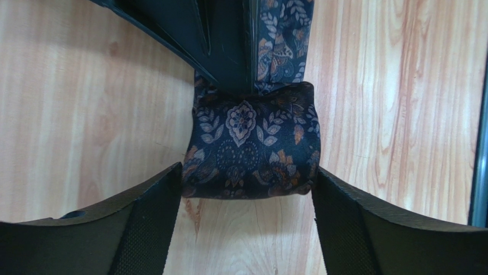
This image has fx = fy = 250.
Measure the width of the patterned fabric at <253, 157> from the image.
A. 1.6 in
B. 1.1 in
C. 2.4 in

C. 2.4 in

